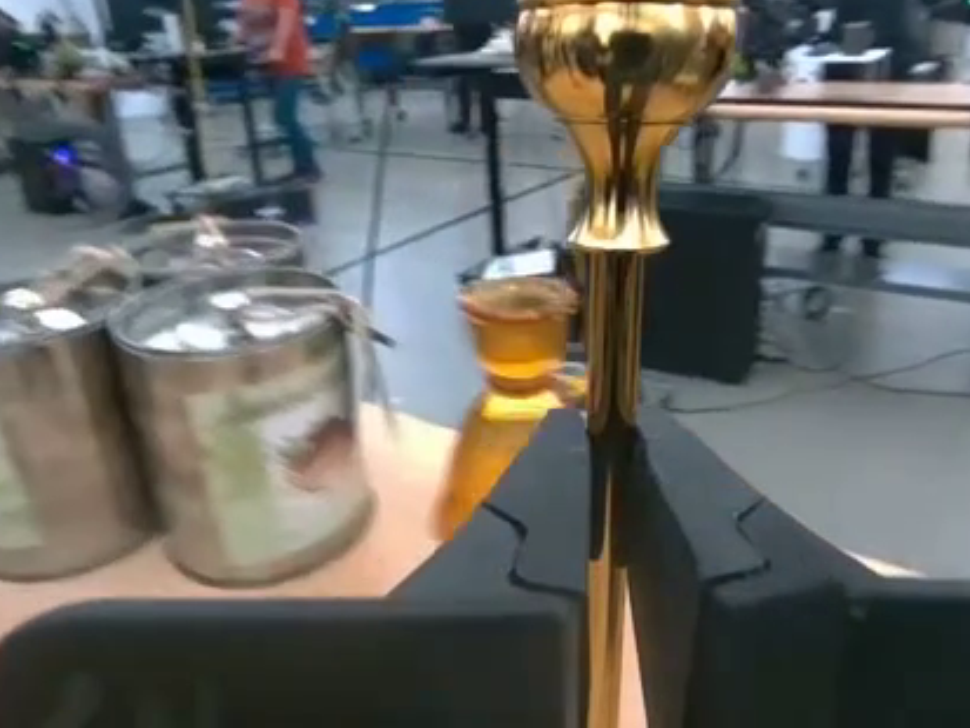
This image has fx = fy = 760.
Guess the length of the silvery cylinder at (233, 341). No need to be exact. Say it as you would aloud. eleven centimetres
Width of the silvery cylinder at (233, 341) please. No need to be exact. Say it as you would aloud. seven centimetres
